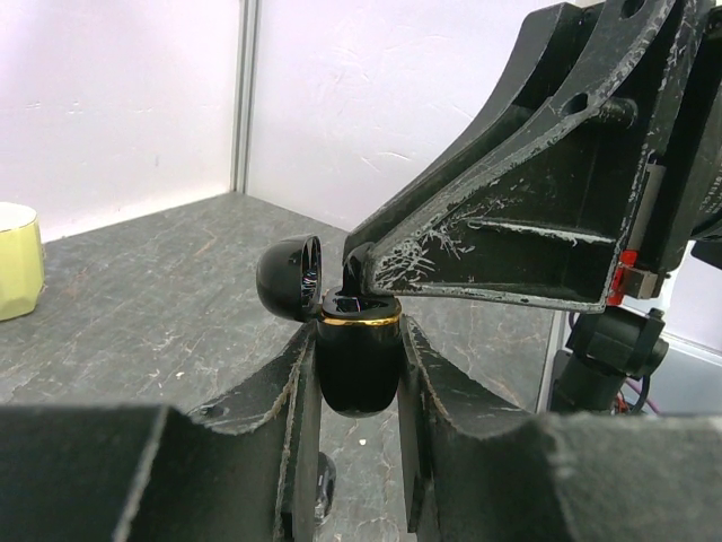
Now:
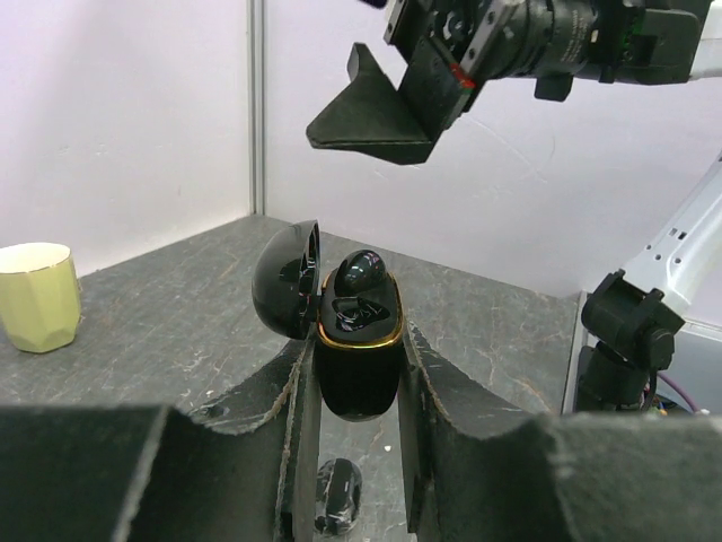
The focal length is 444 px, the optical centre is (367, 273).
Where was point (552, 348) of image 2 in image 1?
[528, 350]
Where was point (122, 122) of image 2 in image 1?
[100, 81]
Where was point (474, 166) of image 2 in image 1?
hidden
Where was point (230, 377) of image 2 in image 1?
[202, 359]
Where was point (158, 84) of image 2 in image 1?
[142, 44]
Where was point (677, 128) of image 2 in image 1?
hidden
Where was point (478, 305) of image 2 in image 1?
[458, 302]
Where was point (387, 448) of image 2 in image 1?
[362, 442]
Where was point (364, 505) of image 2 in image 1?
[337, 499]
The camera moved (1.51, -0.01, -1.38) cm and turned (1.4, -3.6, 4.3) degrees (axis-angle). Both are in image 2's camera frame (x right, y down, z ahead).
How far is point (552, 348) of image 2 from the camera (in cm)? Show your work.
In image 1: (528, 350)
Lens distortion: small
With the camera's turn undone = (528, 350) rotated by (-1.4, 3.6, -4.3) degrees = (567, 350)
Disparity in x = 567 - 552 = 15 px
Pixels from centre = 567 - 367 = 200 px
Depth = (focal length * move right - pixels from centre * move ahead) / disparity = (444 * 1.51 - 200 * (-1.38)) / 15 = (670.44 - (-276)) / 15 = 946.44 / 15 = 63.1 cm
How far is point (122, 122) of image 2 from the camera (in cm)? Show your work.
In image 1: (100, 81)
Lens distortion: small
With the camera's turn undone = (100, 81) rotated by (-1.4, 3.6, -4.3) degrees = (126, 119)
Disparity in x = 126 - 122 = 4 px, too small to triangulate
Depth by eye ~ 71.2 cm
